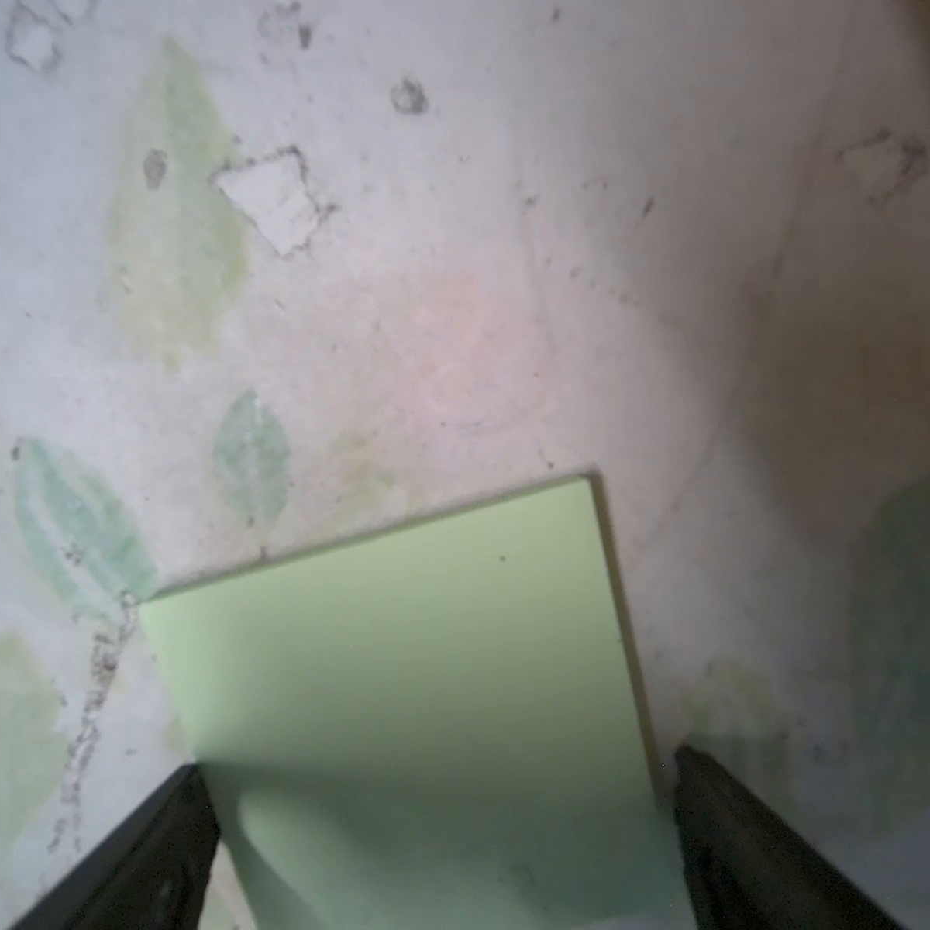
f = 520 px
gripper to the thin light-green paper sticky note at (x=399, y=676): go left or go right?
Left, judging by the image.
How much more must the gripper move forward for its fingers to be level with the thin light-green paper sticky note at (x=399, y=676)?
Approximately 0.7 cm.
